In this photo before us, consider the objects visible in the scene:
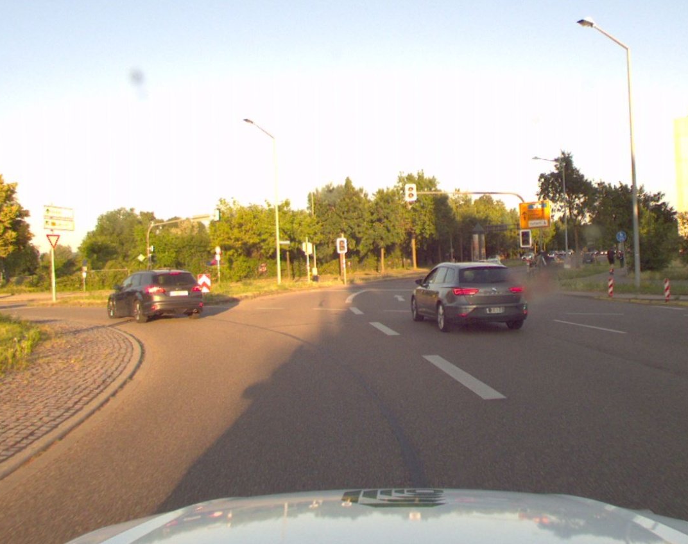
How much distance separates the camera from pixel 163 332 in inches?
579

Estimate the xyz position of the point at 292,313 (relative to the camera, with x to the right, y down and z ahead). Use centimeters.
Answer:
(-148, 123, 1916)

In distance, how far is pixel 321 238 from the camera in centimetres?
6438

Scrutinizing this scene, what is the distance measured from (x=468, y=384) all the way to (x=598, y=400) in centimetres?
152

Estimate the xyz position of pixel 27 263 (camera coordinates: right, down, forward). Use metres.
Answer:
(-37.99, -1.13, 78.05)

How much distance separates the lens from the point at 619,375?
7.38m

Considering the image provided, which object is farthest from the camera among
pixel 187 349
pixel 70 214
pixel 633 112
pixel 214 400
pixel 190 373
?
pixel 70 214

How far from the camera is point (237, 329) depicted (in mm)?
14795

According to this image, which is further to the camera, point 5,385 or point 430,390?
point 5,385

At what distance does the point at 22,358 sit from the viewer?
10.0m

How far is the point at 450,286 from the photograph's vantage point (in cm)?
1245

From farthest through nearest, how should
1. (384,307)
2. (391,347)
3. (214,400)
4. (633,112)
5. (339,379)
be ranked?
1. (633,112)
2. (384,307)
3. (391,347)
4. (339,379)
5. (214,400)

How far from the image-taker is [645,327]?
473 inches

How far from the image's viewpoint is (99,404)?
6.87m

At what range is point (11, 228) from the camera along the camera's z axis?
48777mm

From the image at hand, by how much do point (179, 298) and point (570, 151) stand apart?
159ft

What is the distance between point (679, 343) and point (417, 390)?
535 cm

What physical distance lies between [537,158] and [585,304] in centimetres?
3841

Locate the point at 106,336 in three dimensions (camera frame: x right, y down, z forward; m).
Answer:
(-4.94, 1.33, 13.51)

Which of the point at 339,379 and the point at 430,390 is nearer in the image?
the point at 430,390

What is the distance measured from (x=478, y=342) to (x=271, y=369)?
3.94 meters

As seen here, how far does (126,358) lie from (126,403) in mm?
3379

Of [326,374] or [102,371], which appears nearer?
[326,374]
